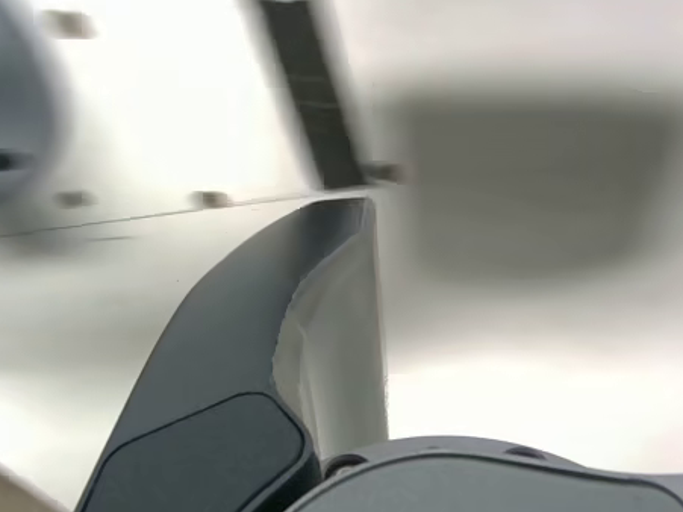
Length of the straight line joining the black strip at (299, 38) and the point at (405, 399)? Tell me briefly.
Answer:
Approximately 196 mm.
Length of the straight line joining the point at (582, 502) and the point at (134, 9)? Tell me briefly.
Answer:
Approximately 164 mm.
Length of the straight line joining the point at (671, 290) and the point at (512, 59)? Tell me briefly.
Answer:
Approximately 125 mm.
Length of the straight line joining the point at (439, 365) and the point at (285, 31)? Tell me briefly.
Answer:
Approximately 172 mm.
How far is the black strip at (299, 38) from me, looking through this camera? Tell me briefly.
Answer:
The depth is 166 mm.
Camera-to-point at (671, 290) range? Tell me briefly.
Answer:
The camera is 228 mm from the point at (671, 290).
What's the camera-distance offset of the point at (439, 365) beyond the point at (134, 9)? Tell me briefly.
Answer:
Something like 114 mm.
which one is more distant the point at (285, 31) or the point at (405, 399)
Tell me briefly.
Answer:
Probably the point at (405, 399).
